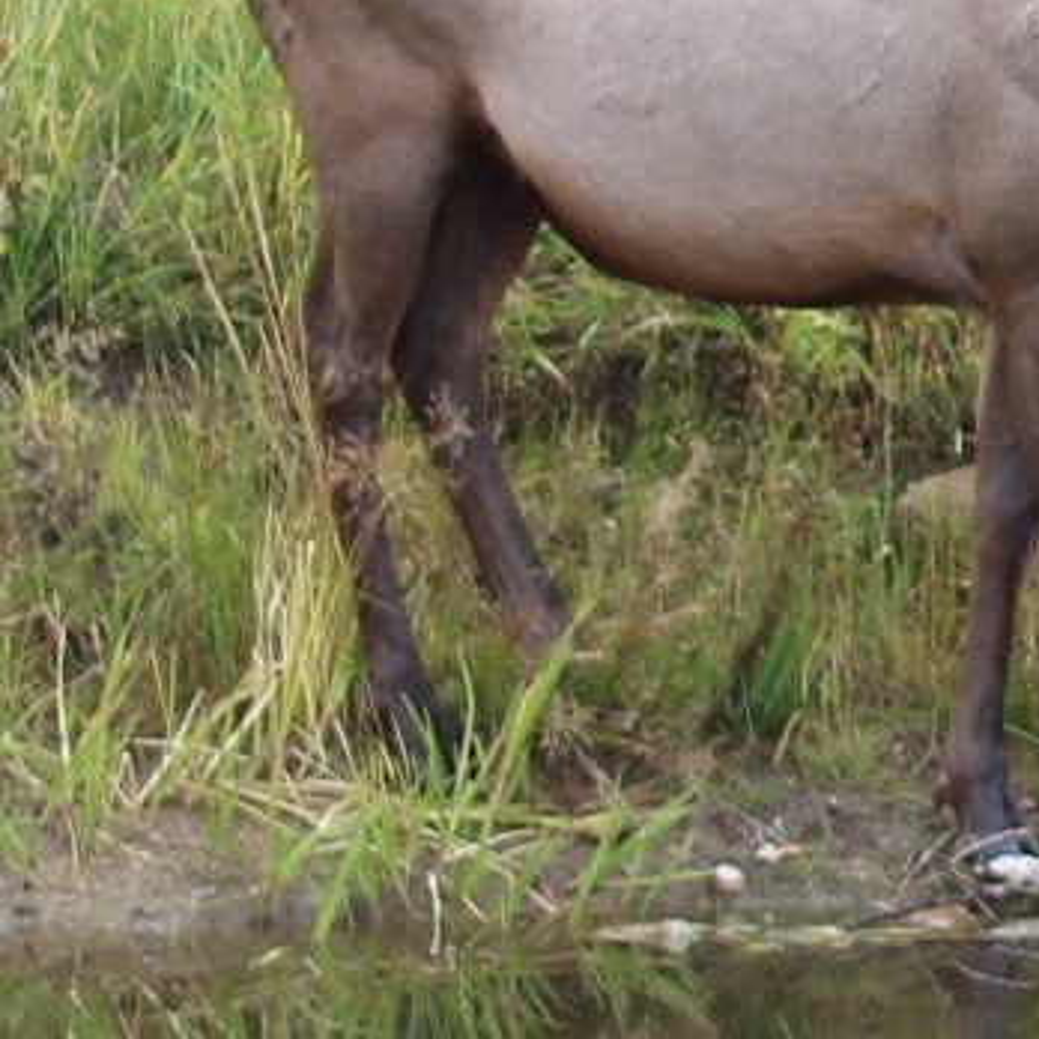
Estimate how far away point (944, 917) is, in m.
12.981
